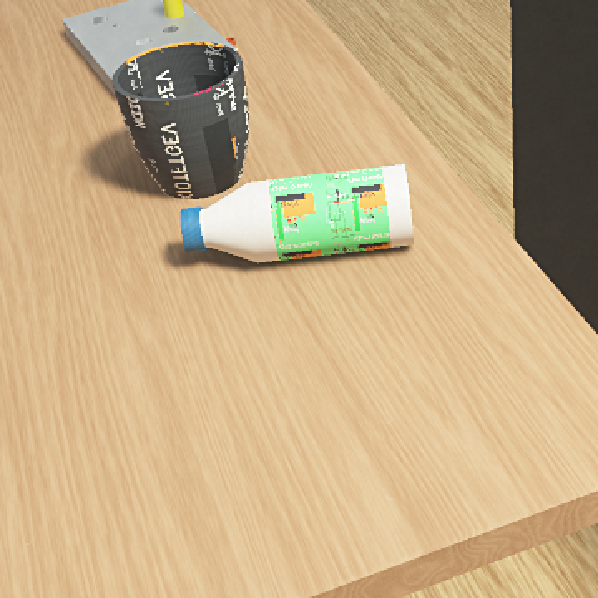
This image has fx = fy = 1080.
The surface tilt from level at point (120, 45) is 0°.
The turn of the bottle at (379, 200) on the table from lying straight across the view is 1°.
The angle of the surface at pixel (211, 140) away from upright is 6°.
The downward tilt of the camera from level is 37°.
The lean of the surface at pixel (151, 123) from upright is 2°.
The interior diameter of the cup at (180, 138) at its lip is 9 cm.
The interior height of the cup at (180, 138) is 9 cm.
